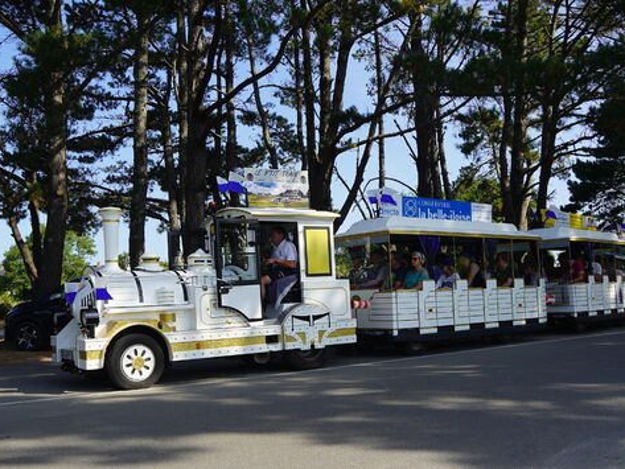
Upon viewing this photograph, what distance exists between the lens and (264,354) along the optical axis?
10786 millimetres

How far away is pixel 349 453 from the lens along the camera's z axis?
5.32 metres

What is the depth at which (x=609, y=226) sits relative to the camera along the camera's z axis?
20543mm

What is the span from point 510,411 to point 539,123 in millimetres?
17480

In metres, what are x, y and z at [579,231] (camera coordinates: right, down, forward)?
(7.32, -0.07, 17.34)

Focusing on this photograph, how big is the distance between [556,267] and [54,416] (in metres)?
13.5

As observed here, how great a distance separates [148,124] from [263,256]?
17.2 m

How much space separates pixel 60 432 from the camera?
629cm

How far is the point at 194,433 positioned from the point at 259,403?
154cm

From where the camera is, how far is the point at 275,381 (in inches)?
370

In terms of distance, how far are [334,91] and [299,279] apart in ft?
30.1

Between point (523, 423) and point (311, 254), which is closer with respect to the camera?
point (523, 423)

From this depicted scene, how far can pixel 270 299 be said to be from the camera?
10660 millimetres

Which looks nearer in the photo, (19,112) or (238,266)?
(238,266)

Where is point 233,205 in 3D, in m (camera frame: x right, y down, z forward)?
(-1.53, -0.56, 12.20)

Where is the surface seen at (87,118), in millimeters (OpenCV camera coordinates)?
(-7230, -3743, 20429)

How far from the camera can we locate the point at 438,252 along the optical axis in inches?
516

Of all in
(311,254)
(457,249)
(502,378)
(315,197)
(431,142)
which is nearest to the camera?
(502,378)

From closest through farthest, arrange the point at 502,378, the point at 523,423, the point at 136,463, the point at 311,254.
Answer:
the point at 136,463
the point at 523,423
the point at 502,378
the point at 311,254

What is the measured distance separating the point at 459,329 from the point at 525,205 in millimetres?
13125

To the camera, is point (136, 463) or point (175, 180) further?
point (175, 180)

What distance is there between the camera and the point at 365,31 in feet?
50.9

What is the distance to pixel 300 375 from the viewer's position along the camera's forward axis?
9.85m
